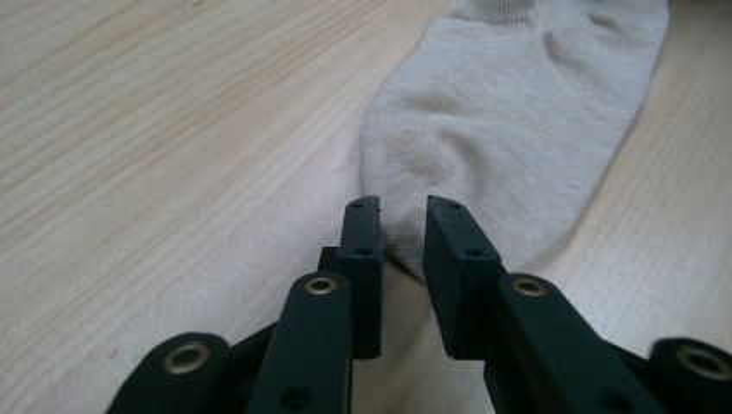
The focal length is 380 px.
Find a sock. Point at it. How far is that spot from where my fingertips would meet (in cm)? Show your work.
Where the fingertips would meet: at (398, 232), depth ≈ 11.4 cm
Sock: at (504, 107), depth ≈ 12.8 cm
Ahead = object depth - fingertip depth = 12.8 - 11.4 = 1.4 cm
Right of the fingertips ≈ 3.8 cm
Down from the fingertips ≈ -4.2 cm
Total distance = √(ahead² + right² + down²) = √(1.4² + 3.8² + (-4.2)²) = 5.8 cm
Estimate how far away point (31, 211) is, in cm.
11.8
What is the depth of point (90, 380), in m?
0.10
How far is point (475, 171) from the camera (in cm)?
11.1
